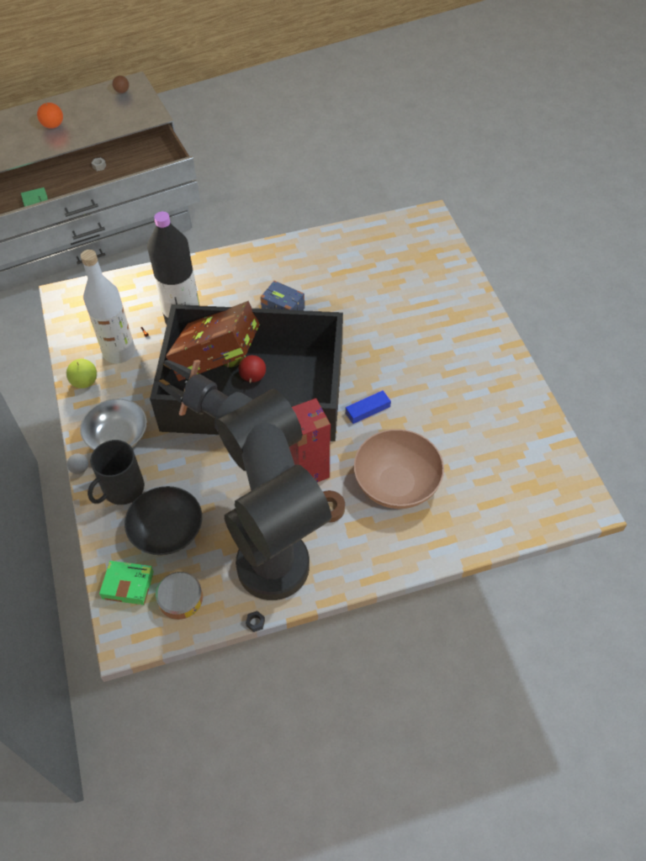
Depth reading at the box near 126,583?
[A] 93 cm [B] 161 cm
Answer: [B] 161 cm
For the can, is its width over 10 cm?
[A] Yes [B] No
Answer: [B] No
Estimate the real-world distance between the can near 179,595 and the box near 126,583.
[A] 15 cm [B] 8 cm [C] 11 cm [D] 22 cm
Answer: [C] 11 cm
Not the length, the width: how wide is the box near 126,583?
[A] 9 cm [B] 5 cm [C] 3 cm [D] 2 cm
Answer: [A] 9 cm
Could a parallel gripper set to 10 cm close around the bowl near 399,468?
[A] No [B] Yes
Answer: [A] No
Now find how far the nut near 255,626 is from the bowl near 399,468.
[A] 45 cm [B] 21 cm
Answer: [A] 45 cm
